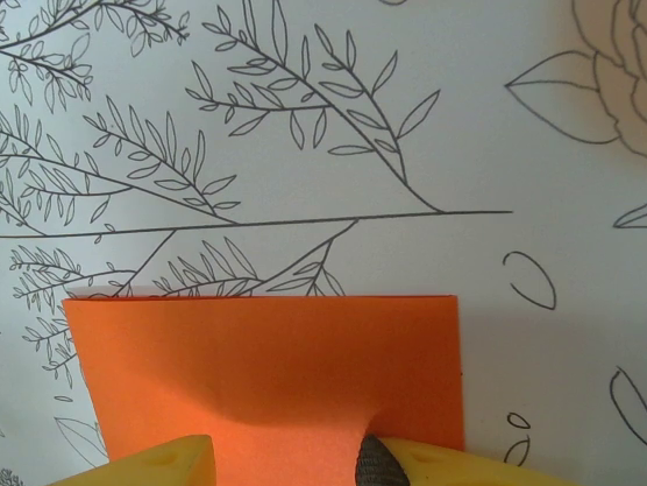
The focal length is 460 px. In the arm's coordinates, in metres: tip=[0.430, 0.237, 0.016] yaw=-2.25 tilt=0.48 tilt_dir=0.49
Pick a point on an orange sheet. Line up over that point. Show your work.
Orange sheet: pixel (286, 378)
Going straight down, the gripper lands at: (306, 441)
Offset right in the image: about -0.004 m
Offset up in the image: about 0.015 m
Image right, in the arm's axes = (cos(yaw), sin(yaw)) = (cos(-2.25), sin(-2.25)) = (-0.628, -0.778)
Image up, in the arm's axes = (-sin(yaw), cos(yaw)) = (0.778, -0.628)
Move = offset right * image right + offset up * image up = -0.004 * (-0.628, -0.778) + 0.015 * (0.778, -0.628) = (0.014, -0.006) m
Target = tip + move = (0.430, 0.237) + (0.014, -0.006) = (0.444, 0.231) m
Distance to move = sqrt(0.014^2 + (-0.006)^2) = 0.015 m
Lined up before the move (within 0.02 m)? 0.015 < 0.02, so yes
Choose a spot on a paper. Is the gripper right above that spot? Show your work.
Paper: pixel (119, 148)
Going straight down, the gripper lands at: (306, 441)
Offset right in the image: about -0.042 m
Offset up in the image: about 0.062 m
Image right, in the arm's axes = (cos(yaw), sin(yaw)) = (cos(-2.25), sin(-2.25)) = (-0.628, -0.778)
Image up, in the arm's axes = (-sin(yaw), cos(yaw)) = (0.778, -0.628)
Move = offset right * image right + offset up * image up = -0.042 * (-0.628, -0.778) + 0.062 * (0.778, -0.628) = (0.075, -0.006) m
Target = tip + move = (0.430, 0.237) + (0.075, -0.006) = (0.505, 0.231) m
Distance to move = sqrt(0.075^2 + (-0.006)^2) = 0.075 m
Lined up (within 0.02 m)? 0.075 >= 0.02, so no
